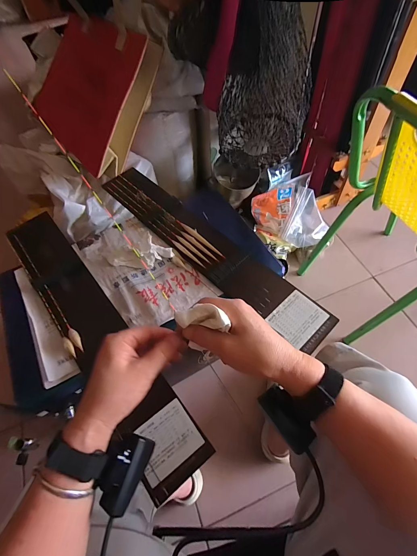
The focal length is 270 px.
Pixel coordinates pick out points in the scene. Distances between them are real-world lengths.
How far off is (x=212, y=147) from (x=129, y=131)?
0.333 m

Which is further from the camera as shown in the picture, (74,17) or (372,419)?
(74,17)

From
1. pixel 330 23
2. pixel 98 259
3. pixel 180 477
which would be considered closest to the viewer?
pixel 180 477

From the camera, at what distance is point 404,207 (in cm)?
59.0

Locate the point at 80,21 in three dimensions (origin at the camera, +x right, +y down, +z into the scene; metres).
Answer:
(-0.390, -0.778, 0.835)

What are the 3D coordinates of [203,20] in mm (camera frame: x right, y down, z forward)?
(-14, -660, 705)

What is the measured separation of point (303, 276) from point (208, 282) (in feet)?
1.898

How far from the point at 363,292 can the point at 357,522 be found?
0.698 m

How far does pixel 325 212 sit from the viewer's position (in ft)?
3.693

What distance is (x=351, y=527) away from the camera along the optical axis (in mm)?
323

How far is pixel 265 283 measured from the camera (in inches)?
20.68

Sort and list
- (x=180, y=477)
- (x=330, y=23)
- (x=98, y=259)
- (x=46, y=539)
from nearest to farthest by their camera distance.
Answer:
1. (x=46, y=539)
2. (x=180, y=477)
3. (x=98, y=259)
4. (x=330, y=23)

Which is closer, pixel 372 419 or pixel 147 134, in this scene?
pixel 372 419

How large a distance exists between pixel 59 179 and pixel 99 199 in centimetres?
15.5

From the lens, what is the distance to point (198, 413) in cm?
93.5

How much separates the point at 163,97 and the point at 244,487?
122.2 centimetres

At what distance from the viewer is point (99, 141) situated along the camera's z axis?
74.6cm

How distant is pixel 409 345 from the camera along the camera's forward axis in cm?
86.3

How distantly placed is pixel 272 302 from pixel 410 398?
237 millimetres

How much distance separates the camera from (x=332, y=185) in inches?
43.48

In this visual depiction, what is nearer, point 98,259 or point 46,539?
point 46,539

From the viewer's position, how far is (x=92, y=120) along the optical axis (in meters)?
0.756

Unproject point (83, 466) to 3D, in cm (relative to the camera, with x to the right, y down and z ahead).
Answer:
(-11.6, 17.4, 25.4)
